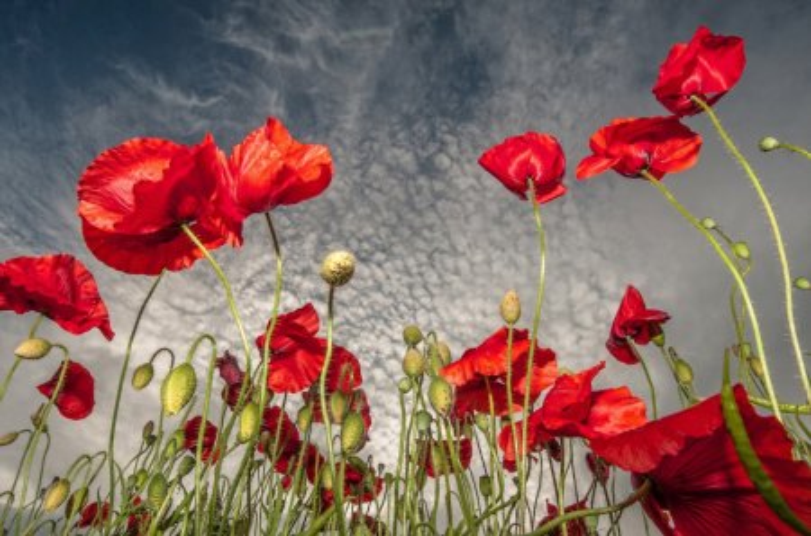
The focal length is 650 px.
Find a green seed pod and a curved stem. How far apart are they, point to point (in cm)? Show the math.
Green seed pod: at (177, 388), depth ≈ 27.8 cm
Curved stem: at (121, 390), depth ≈ 32.3 cm
Difference across the image ≈ 4.5 cm
Depth difference = 32.3 − 27.8 = 4.5 cm
Total distance = √(difference across the image² + depth difference²) = √(4.5² + 4.5²) = 6.4 cm
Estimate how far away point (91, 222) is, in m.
0.279
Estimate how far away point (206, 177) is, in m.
0.279
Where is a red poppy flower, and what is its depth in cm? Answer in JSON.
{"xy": [155, 204], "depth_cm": 27.2}
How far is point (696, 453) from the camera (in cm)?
18.3
